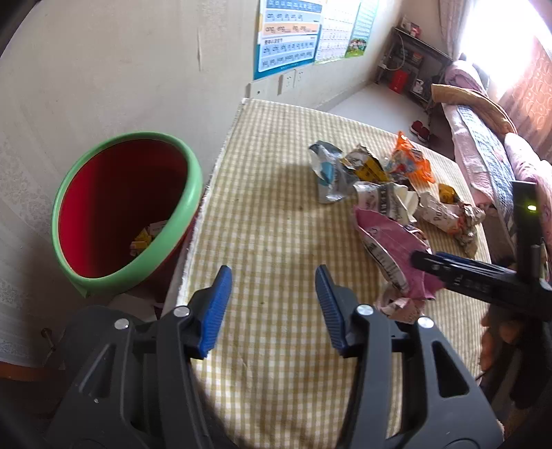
Input: Of the dark shelf at (411, 66) and point (205, 377), which has the smaller depth? Tell me briefly.
Output: Point (205, 377).
Input: Of the two, point (179, 53) and point (141, 338), which one is farther back? Tell me briefly.
Output: Point (179, 53) sits farther back.
Input: Tell me the distance from the viewpoint to point (365, 115). (Unit: millimeters) Tell me briefly.
Output: Depth: 1285 millimeters.
